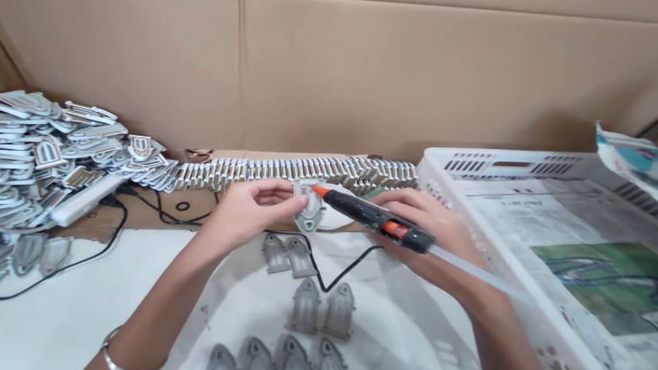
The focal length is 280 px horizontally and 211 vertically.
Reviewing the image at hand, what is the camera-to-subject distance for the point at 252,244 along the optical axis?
1.585ft

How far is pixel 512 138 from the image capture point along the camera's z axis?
62.8cm

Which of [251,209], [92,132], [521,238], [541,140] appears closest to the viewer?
[251,209]

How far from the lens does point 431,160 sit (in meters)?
0.530

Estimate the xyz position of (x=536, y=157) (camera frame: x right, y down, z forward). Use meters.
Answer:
(0.411, -0.082, 0.621)

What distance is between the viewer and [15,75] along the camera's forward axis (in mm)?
329

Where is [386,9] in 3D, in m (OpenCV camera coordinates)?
(0.083, -0.317, 0.332)

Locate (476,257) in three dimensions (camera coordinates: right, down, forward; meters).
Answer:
(0.125, 0.077, 0.291)

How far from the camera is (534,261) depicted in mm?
502

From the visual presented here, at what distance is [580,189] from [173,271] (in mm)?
768

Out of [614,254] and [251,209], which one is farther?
[614,254]

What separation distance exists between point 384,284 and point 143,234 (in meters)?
0.391

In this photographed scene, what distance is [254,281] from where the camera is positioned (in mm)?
450

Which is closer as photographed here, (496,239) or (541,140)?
(496,239)

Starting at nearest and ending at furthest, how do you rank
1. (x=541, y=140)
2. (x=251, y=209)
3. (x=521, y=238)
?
(x=251, y=209) < (x=521, y=238) < (x=541, y=140)

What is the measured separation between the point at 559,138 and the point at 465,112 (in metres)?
0.260

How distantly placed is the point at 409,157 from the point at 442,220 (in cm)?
38.6

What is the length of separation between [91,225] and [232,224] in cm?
36.3

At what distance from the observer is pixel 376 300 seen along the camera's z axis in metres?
0.469

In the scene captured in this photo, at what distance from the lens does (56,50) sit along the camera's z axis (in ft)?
1.009

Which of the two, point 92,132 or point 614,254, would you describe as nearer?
point 92,132

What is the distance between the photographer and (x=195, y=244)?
256 millimetres

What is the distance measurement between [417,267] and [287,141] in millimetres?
367
